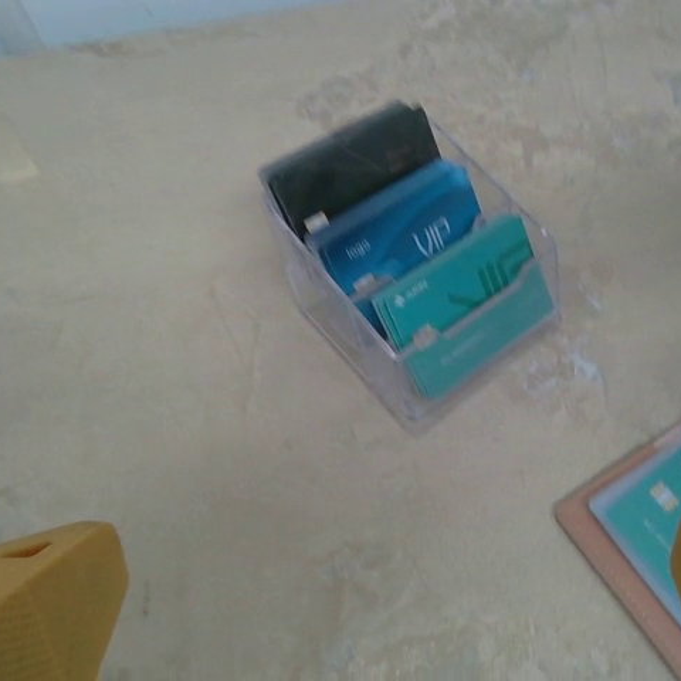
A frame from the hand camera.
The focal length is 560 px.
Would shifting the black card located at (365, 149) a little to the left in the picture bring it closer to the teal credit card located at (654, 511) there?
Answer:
no
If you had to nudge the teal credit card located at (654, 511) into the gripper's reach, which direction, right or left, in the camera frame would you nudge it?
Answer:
left
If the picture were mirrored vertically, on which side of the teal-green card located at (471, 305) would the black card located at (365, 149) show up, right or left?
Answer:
left
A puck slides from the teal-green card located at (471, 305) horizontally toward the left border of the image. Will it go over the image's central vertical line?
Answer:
yes
